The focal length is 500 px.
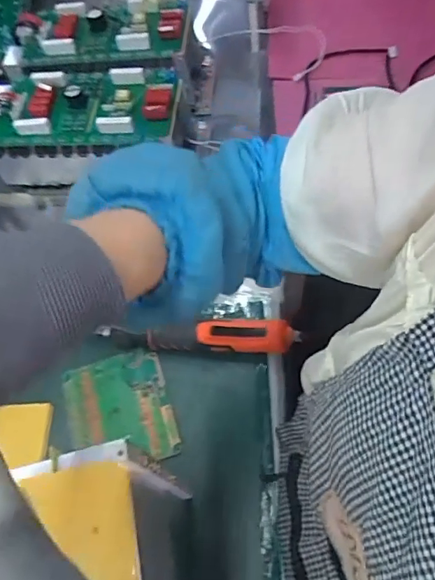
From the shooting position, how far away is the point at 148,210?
27.6cm

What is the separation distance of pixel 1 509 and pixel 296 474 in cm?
35.8

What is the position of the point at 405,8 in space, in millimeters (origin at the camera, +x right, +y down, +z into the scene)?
(451, -673, 1138)

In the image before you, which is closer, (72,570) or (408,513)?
(72,570)

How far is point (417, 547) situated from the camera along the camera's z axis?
252 mm

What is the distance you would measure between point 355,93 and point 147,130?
0.39m

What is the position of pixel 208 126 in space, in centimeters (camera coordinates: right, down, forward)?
(-1.6, -27.7, 83.0)

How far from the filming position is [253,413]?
660 mm

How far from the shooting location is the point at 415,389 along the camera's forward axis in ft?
0.84

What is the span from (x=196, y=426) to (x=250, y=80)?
659mm

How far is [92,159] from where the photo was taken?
0.71m

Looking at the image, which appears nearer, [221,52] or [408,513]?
[408,513]

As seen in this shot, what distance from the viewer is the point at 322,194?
0.30m

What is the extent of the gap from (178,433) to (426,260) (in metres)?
0.43

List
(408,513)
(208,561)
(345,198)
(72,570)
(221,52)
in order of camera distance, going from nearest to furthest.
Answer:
(72,570) → (408,513) → (345,198) → (208,561) → (221,52)

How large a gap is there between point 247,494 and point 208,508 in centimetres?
5.1

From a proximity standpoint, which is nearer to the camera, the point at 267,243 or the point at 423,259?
the point at 423,259

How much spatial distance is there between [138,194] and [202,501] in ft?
1.47

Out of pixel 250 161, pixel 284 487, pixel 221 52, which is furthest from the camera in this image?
pixel 221 52

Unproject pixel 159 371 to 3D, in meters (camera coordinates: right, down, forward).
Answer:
(-0.073, 0.102, 0.637)

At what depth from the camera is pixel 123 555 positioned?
36.9cm

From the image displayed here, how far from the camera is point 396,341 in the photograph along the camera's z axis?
26.4 centimetres

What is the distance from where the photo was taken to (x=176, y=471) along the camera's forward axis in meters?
0.61
